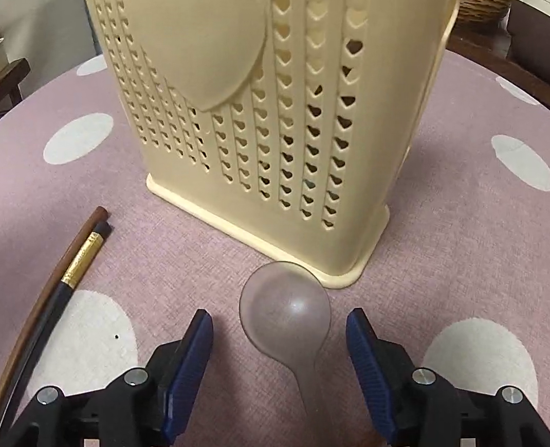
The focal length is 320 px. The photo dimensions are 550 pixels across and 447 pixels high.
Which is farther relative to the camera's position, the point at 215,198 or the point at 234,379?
the point at 215,198

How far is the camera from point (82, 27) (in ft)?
2.45

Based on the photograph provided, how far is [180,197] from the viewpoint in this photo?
16.6 centimetres

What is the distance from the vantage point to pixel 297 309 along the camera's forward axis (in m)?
0.13

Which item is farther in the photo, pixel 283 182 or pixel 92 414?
pixel 283 182

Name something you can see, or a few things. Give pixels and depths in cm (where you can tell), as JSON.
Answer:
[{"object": "clear spoon", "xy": [287, 315]}, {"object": "basket", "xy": [259, 73], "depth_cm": 8.0}]

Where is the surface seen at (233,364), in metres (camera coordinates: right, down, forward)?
(-0.017, 0.056, 0.117)

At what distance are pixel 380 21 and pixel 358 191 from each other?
52 millimetres

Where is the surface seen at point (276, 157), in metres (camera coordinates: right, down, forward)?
(0.000, -0.022, 0.103)

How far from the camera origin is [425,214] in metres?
0.17

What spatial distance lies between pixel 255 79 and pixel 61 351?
142 millimetres

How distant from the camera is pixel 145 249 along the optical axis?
153 millimetres

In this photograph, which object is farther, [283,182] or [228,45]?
[283,182]

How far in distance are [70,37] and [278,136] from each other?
1.09m

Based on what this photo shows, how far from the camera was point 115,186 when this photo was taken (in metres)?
0.18

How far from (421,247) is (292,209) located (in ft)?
0.26

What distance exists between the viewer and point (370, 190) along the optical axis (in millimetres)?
94

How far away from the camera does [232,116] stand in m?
0.10
